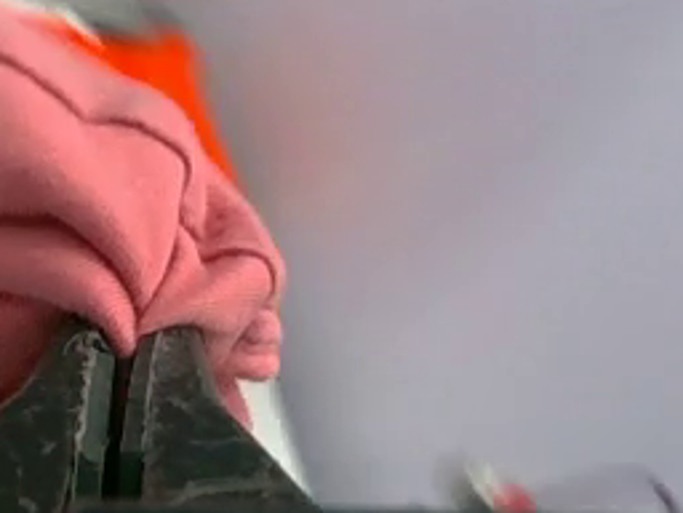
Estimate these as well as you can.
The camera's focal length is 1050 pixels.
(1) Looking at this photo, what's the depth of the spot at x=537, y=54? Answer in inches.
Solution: 37 in
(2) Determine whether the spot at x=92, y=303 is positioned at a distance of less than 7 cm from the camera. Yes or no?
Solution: No
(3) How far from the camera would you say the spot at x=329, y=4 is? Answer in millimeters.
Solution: 1031 mm
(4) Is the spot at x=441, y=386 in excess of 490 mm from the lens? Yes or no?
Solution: Yes
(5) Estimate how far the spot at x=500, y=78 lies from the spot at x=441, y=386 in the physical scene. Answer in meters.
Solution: 0.28 m
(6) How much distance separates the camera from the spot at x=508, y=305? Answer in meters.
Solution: 0.97 m
